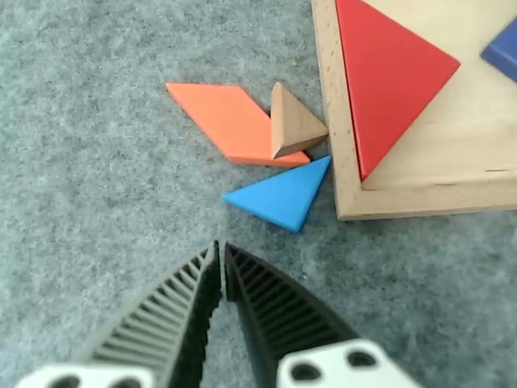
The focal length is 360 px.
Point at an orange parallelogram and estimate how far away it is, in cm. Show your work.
Location: (230, 123)
Edge pixels: (215, 145), (257, 103)
Size in the image = √((257 - 215)² + (145 - 103)²) = 59 px
Physical size ≈ 2.6 cm
Distance = focal length × physical size / size in the image = 360 × 2.6 / 59 = 15.9 cm
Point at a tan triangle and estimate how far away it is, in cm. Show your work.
Location: (291, 124)
Edge pixels: (270, 120), (319, 118)
Size in the image = √((319 - 270)² + (120 - 118)²) = 49 px
Physical size ≈ 2.1 cm
Distance = focal length × physical size / size in the image = 360 × 2.1 / 49 = 15.4 cm
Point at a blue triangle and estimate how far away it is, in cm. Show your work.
Location: (279, 195)
Edge pixels: (275, 174), (296, 231)
Size in the image = √((296 - 275)² + (231 - 174)²) = 61 px
Physical size ≈ 2.5 cm
Distance = focal length × physical size / size in the image = 360 × 2.5 / 61 = 14.8 cm
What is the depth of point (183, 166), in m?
0.165
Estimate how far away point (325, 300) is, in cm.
14.5
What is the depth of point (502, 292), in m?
0.140
